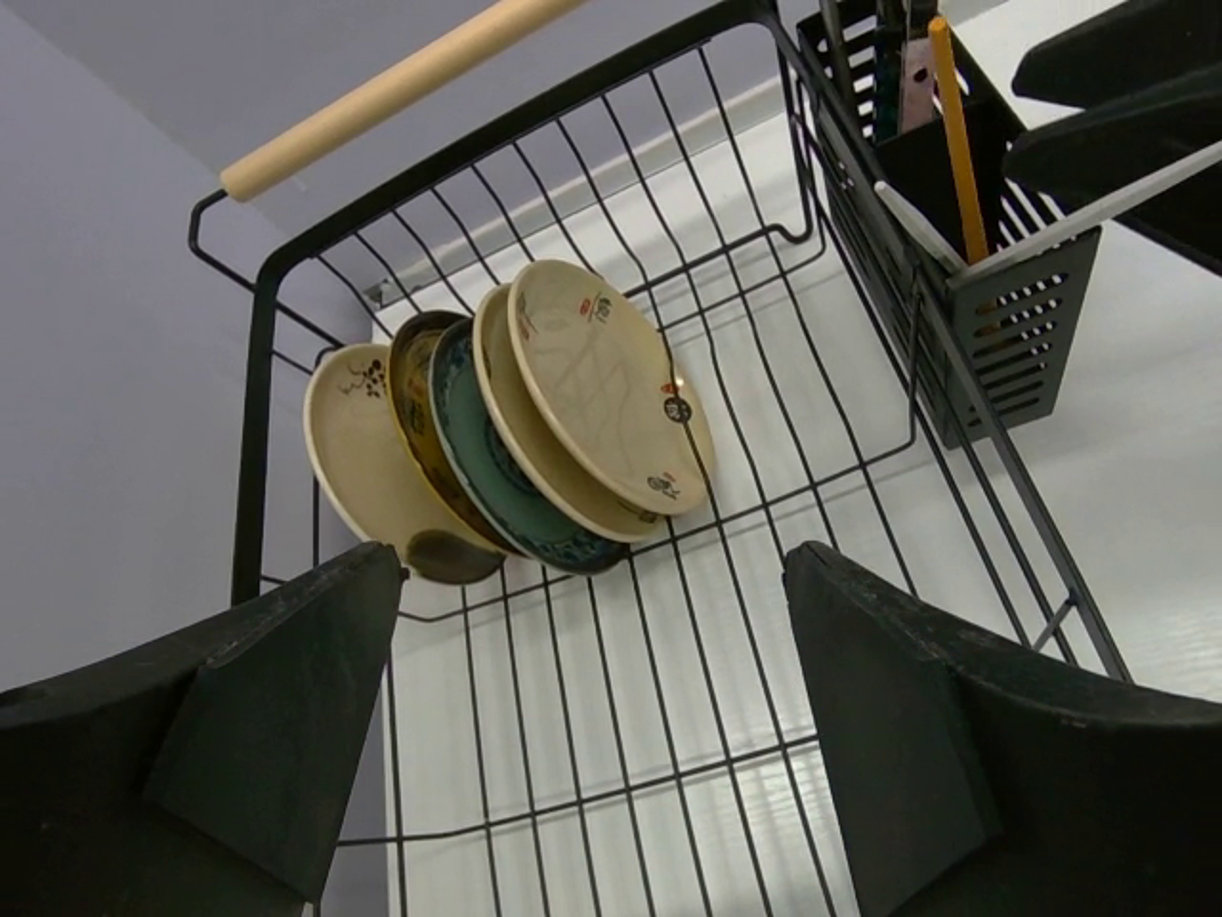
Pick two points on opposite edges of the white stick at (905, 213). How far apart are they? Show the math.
True size ≈ 4.2 cm
Opposite edges: (875, 183), (962, 270)
Apparent size = √((962 - 875)² + (270 - 183)²) = 123 px
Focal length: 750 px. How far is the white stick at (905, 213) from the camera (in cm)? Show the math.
Depth = focal length · true size / apparent size = 750 · 4.2 / 123 = 25.6 cm
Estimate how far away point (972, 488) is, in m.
0.367
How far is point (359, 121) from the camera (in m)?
0.366
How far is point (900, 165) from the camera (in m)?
0.276
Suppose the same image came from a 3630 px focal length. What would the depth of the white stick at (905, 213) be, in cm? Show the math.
Depth = focal length · true size / apparent size = 3630 · 4.2 / 123 = 124.0 cm
